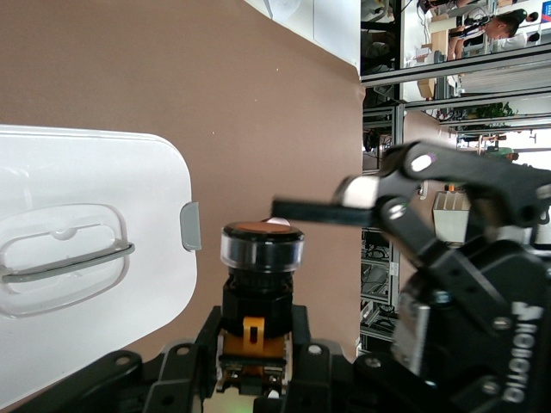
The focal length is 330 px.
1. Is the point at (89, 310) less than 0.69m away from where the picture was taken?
yes
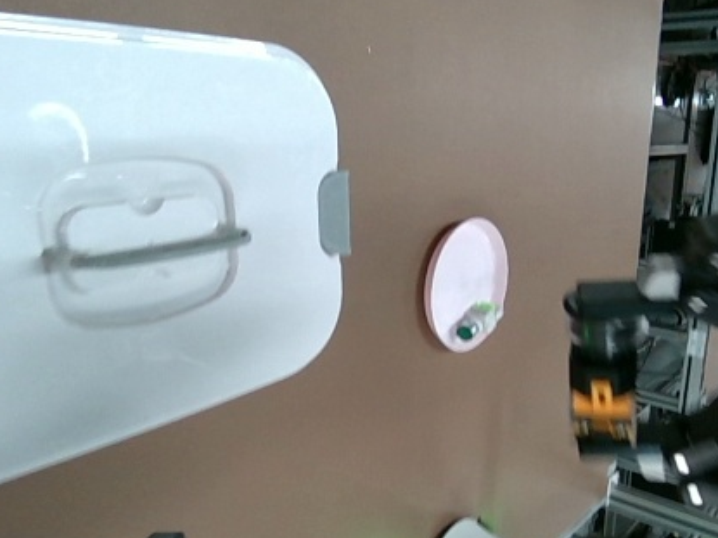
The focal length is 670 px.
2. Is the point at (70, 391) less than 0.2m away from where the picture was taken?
no
